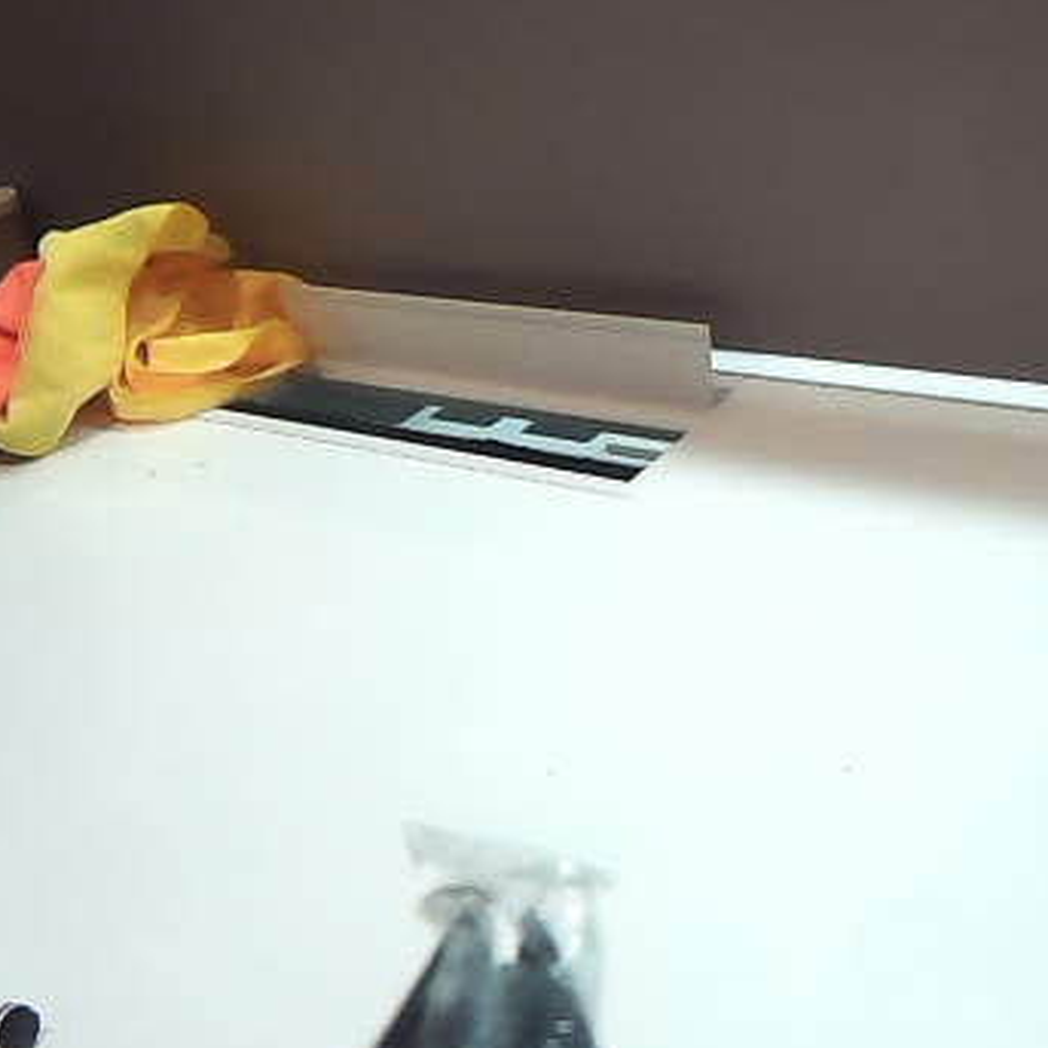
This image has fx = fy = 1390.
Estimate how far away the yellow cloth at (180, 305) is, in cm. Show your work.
Real size ≈ 18.9 cm
Endpoints: (22, 348), (285, 278)
Size in pixels = sqrt((285 - 22)^2 + (348 - 278)^2) = 272 px
Distance = focal length * real size / size in pixels = 1390 * 18.9 / 272 = 96.6 cm
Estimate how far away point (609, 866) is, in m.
0.504
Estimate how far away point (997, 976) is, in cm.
43.4
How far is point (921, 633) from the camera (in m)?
0.601
